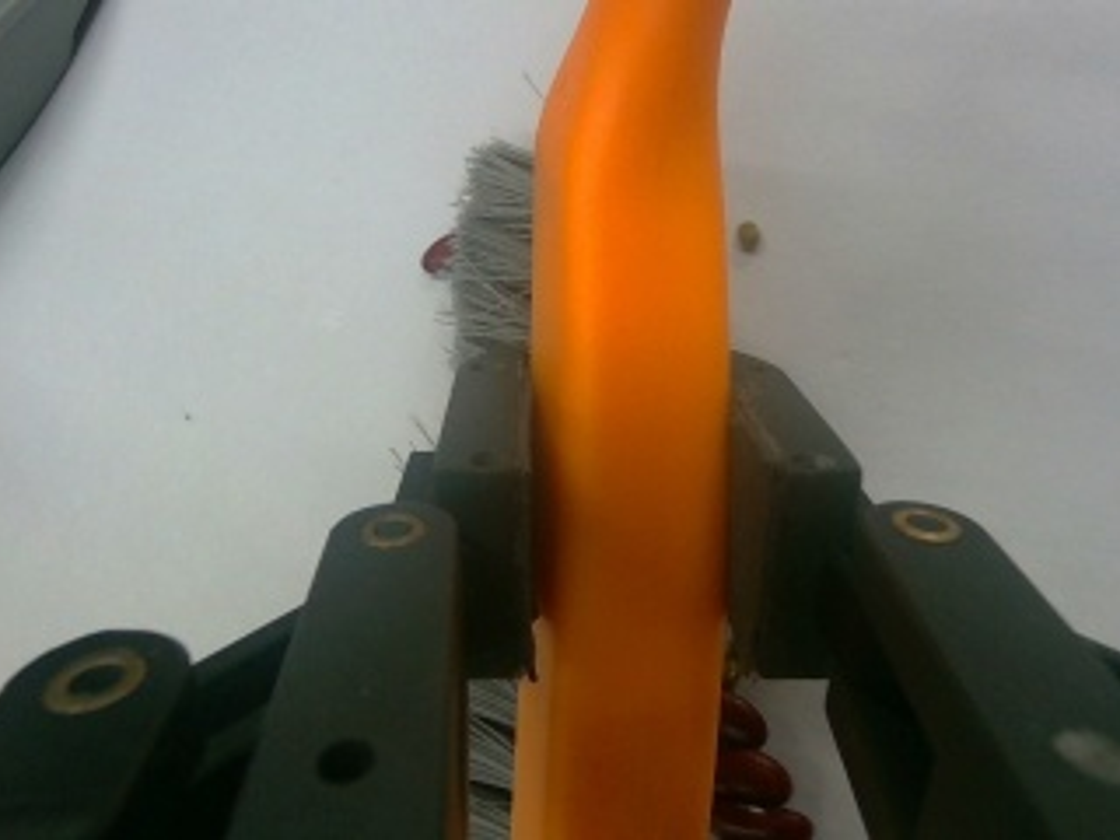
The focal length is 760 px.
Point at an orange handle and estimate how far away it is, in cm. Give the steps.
Pixel: (617, 708)
Edges: (538, 417), (727, 423)
Size in the image = √((727 − 538)² + (423 − 417)²) = 189 px
Physical size ≈ 2.1 cm
Distance from the camera = focal length × physical size ÷ size in the image = 760 × 2.1 ÷ 189 = 8.4 cm
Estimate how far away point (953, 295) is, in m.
0.125
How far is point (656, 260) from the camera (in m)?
0.078
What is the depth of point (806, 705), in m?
0.119
